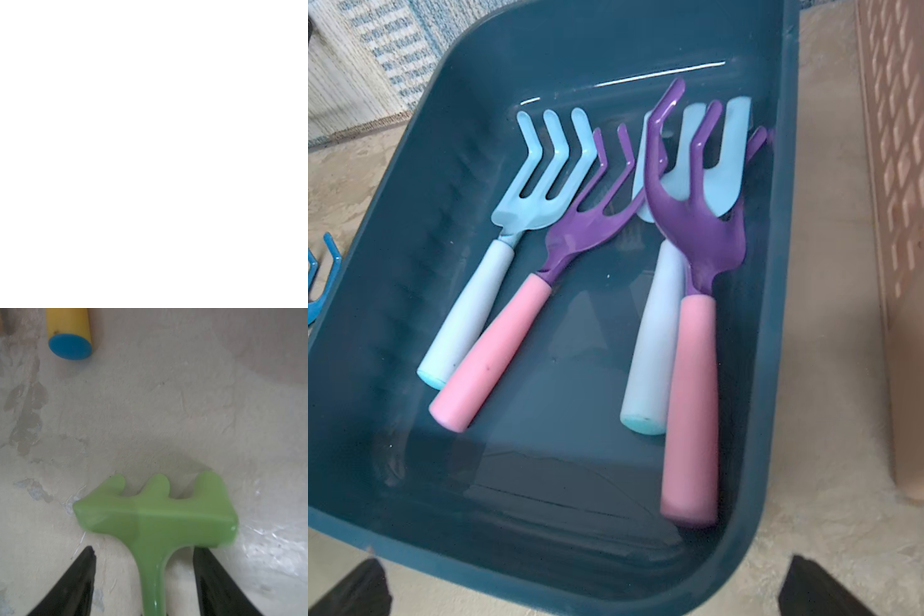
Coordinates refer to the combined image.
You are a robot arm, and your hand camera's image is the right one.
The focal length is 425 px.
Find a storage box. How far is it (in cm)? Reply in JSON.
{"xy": [329, 396], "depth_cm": 24.8}
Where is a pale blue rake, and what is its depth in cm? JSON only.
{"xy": [650, 344], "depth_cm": 22.6}
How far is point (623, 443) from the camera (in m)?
0.232
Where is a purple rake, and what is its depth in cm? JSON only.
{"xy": [693, 396], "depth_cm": 20.3}
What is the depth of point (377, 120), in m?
0.498
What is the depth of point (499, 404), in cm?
26.8
